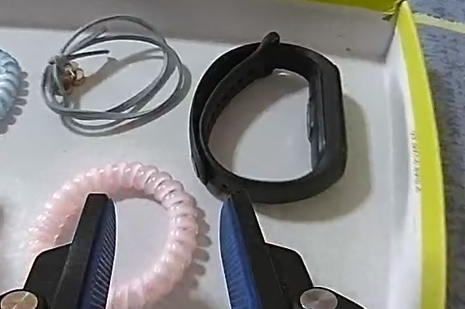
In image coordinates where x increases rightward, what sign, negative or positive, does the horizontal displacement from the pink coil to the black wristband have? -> positive
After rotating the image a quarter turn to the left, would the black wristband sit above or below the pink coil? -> above
